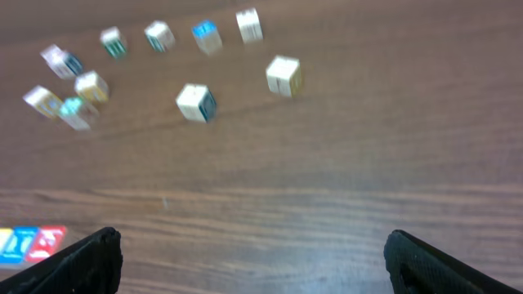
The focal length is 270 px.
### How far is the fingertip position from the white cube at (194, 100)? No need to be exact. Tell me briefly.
Approximately 0.24 m.

